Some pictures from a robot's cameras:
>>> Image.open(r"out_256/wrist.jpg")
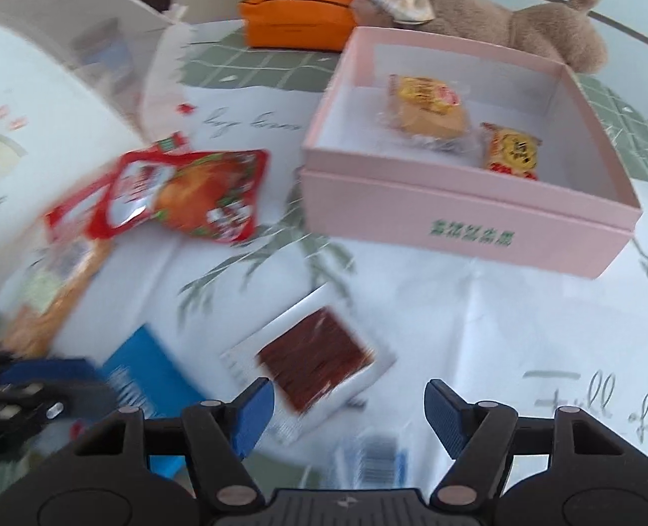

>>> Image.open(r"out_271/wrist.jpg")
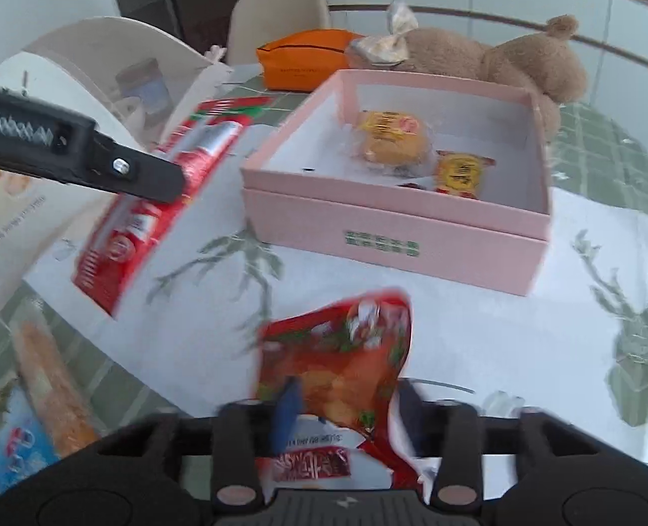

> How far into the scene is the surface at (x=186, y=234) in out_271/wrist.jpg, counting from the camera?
30.3 cm.
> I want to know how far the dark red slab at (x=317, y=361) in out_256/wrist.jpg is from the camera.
18.5 cm.
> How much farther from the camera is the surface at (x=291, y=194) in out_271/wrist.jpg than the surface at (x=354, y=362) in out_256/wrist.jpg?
4.8 cm.
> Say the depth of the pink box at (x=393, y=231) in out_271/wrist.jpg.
22.0 cm.
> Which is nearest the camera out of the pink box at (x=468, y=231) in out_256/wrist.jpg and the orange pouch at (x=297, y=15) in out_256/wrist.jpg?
The pink box.
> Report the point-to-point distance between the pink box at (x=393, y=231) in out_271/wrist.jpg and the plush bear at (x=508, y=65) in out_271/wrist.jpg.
25.0 cm.
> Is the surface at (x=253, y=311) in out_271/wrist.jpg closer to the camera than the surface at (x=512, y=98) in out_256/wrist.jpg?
Yep.
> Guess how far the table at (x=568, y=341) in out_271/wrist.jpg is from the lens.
18.9 cm.
